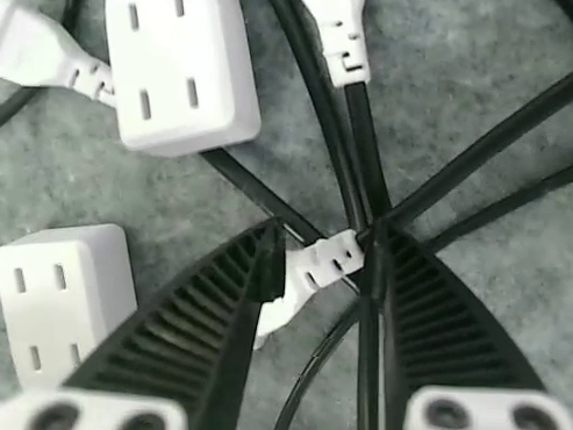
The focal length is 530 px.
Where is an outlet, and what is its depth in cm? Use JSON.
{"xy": [66, 292], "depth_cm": 15.2}
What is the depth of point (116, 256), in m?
0.16
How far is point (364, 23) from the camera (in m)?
0.14
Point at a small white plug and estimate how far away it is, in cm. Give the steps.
Pixel: (22, 48)
Opposite edges: (26, 85), (41, 13)
Span in the image = sqrt((41 - 26)**2 + (85 - 13)**2) = 74 px
True span ~ 2.1 cm
Depth = focal length * true span / span in the image = 530 * 2.1 / 74 = 15.0 cm
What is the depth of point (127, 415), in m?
0.07
